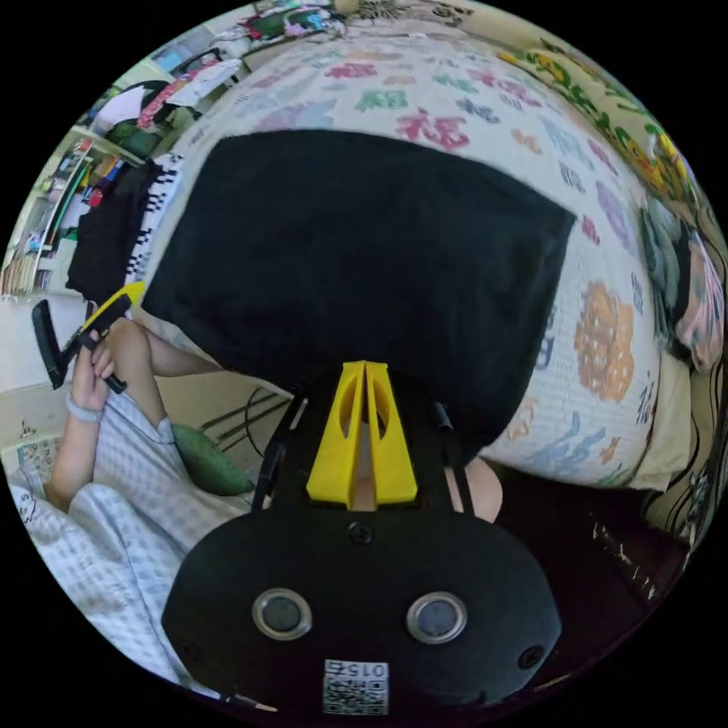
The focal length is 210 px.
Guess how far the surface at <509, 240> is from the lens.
202 millimeters.
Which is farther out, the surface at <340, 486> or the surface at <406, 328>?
The surface at <406, 328>.
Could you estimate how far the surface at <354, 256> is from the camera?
232 millimeters.
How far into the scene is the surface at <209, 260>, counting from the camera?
258 millimeters.
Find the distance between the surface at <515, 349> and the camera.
211 millimeters.
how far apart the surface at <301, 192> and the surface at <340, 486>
335 millimeters.
